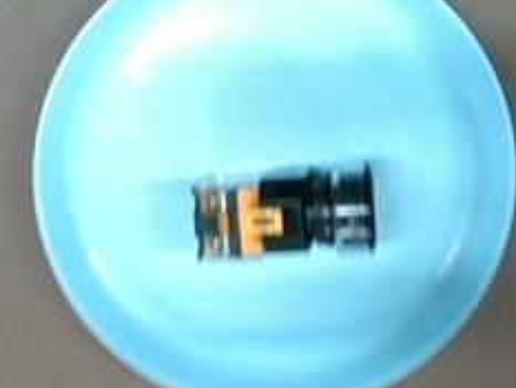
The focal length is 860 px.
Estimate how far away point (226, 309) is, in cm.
35.7
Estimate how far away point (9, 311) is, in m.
0.361
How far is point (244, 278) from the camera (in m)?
0.354
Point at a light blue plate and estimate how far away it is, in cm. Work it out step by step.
Position in the image: (253, 54)
Endpoints: (34, 174), (514, 174)
Apparent span = 514 - 34 = 480 px
Real span ≈ 18.4 cm
Depth = focal length × real span / apparent span = 860 × 18.4 / 480 = 33.0 cm
